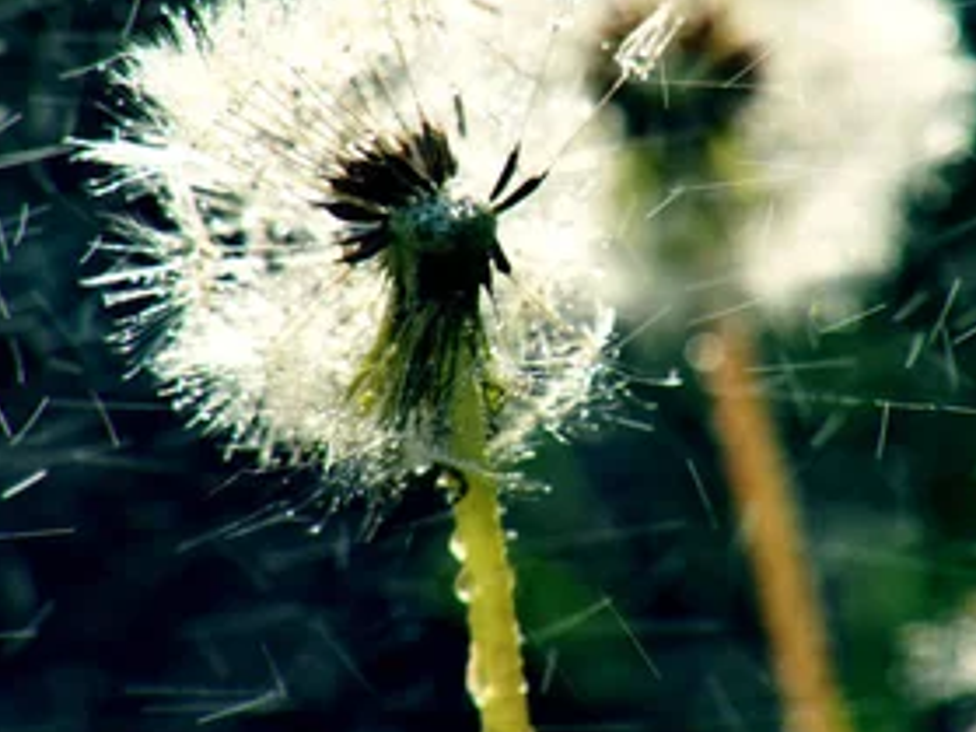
Question: The dark center of dandelion at (421, 267) length?
Answer: I'd guess 22 mm.

Question: Estimate the dark center of dandelion at (421, 267)'s real width, not how big it looks in the image.
Answer: About 12 mm, judging by the image.

